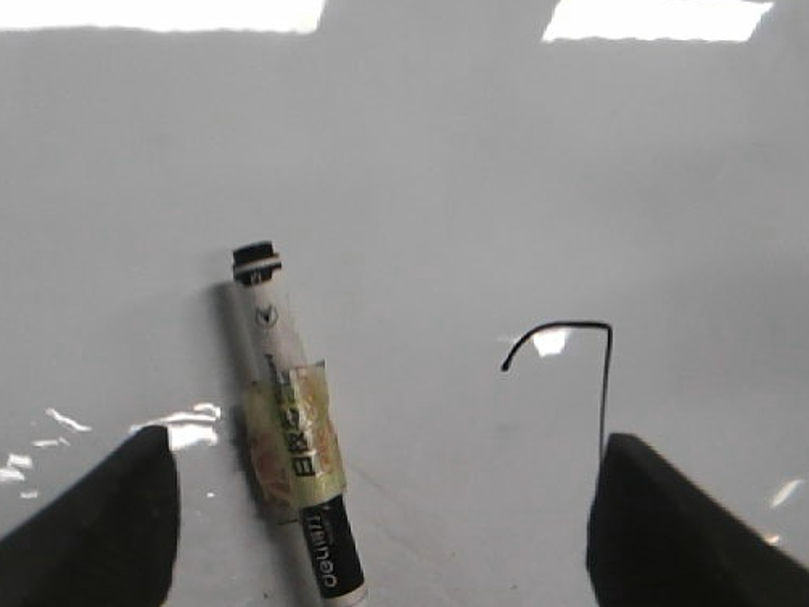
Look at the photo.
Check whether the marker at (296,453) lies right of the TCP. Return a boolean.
false
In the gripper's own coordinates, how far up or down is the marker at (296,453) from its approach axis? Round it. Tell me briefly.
Go 7 cm down.
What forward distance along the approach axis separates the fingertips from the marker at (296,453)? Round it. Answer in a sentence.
Along the tool axis, the marker at (296,453) sits beyond the tool tip by 11 cm.
